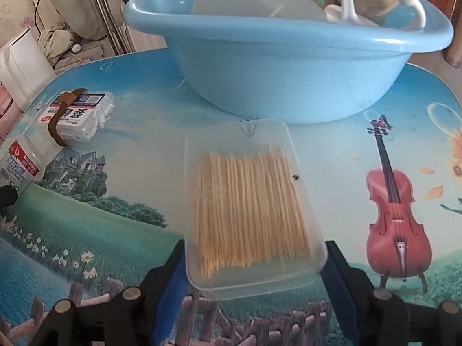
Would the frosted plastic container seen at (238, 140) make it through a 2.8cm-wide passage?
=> no
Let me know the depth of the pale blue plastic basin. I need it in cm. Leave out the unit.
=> 11.8
